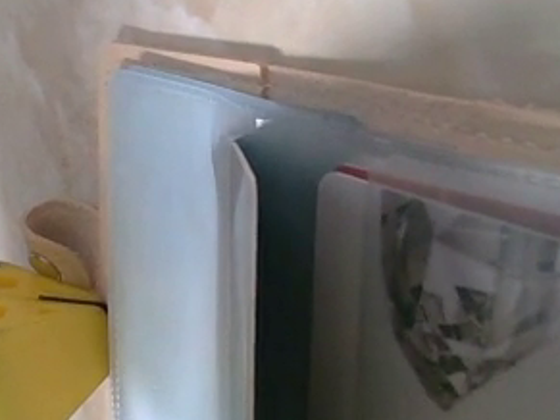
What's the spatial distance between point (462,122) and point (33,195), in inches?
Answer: 6.4 in
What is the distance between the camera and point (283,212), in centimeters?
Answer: 11.2 cm
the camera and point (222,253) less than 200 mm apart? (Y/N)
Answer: Y
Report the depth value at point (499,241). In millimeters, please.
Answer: 83 mm
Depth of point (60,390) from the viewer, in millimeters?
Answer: 163 mm
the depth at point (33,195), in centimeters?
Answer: 22.2 cm
